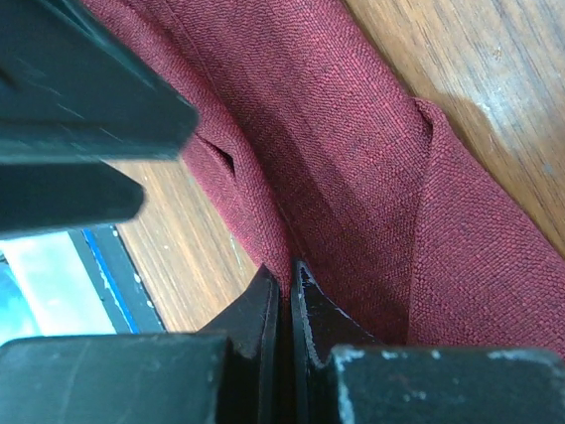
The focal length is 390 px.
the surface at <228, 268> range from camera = 22 centimetres
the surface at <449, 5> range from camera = 10 centimetres
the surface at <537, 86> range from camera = 10 centimetres
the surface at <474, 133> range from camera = 11 centimetres
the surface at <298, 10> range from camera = 13 centimetres
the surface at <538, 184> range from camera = 10 centimetres
